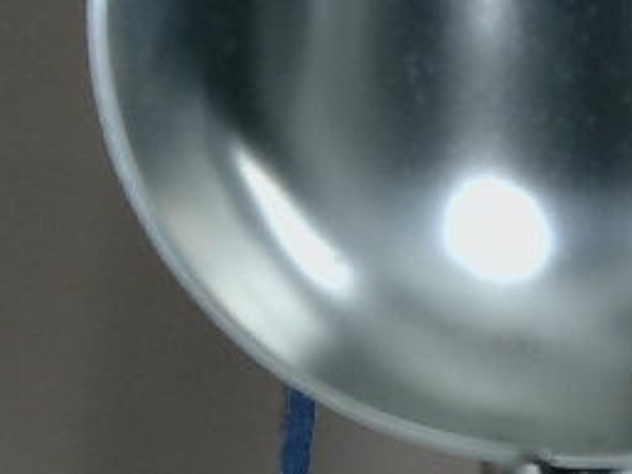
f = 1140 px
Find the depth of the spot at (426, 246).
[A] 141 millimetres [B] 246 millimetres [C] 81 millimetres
A

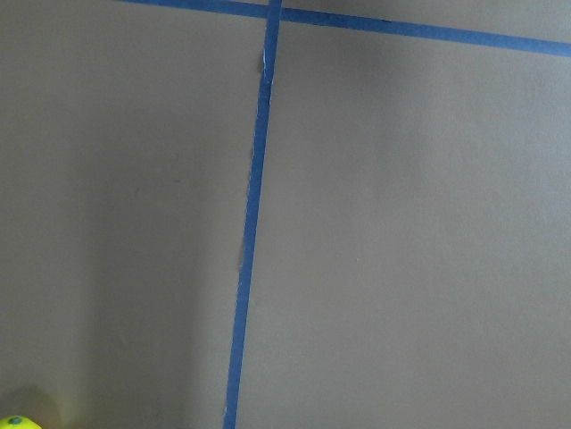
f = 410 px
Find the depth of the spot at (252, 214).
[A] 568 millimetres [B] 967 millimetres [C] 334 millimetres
C

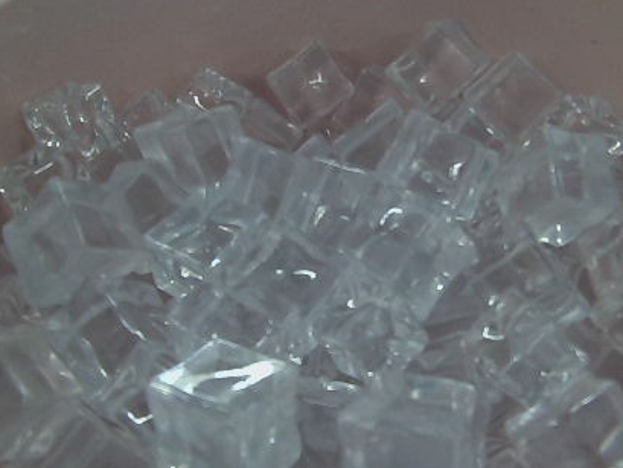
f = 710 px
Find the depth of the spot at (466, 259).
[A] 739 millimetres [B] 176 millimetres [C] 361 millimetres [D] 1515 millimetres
B

